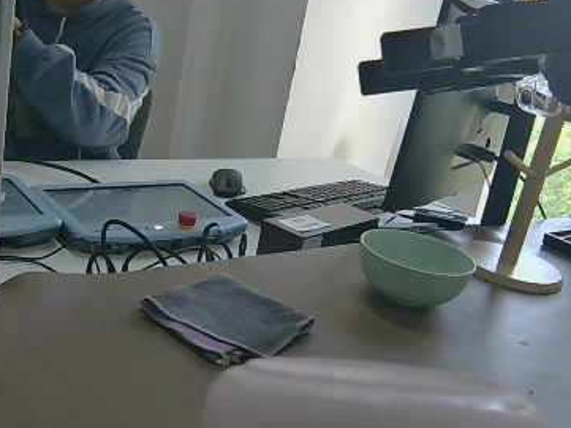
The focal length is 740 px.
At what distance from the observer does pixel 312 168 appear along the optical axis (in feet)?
6.066

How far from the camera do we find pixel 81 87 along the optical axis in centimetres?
135.8

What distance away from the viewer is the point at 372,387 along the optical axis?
0.313ft

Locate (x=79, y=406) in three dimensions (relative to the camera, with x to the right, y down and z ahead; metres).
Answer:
(-0.149, 0.140, 0.528)

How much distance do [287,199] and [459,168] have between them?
348mm

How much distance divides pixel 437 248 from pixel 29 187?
695 millimetres

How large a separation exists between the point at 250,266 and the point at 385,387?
75.7 centimetres

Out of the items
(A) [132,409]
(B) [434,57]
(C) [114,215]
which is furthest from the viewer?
(C) [114,215]

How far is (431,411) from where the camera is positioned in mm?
89

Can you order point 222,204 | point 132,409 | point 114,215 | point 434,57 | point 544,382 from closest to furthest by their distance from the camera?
1. point 434,57
2. point 132,409
3. point 544,382
4. point 114,215
5. point 222,204

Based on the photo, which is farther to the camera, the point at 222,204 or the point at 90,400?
the point at 222,204

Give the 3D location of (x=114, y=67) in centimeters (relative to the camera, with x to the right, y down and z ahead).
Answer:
(-34.5, -29.7, 149.7)

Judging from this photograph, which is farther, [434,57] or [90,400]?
[90,400]

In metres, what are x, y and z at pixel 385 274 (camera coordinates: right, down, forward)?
(0.110, 0.066, 0.809)

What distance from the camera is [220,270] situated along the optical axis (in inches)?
32.42

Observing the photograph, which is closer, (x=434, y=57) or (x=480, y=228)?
(x=434, y=57)

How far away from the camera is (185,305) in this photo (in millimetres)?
699

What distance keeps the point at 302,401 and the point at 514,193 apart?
124.8cm

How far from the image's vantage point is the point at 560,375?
735mm

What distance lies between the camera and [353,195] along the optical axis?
1.559 m

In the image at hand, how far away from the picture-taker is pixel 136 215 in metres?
1.180

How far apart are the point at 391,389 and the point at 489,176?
4.370 ft

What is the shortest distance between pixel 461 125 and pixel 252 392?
1.092 meters
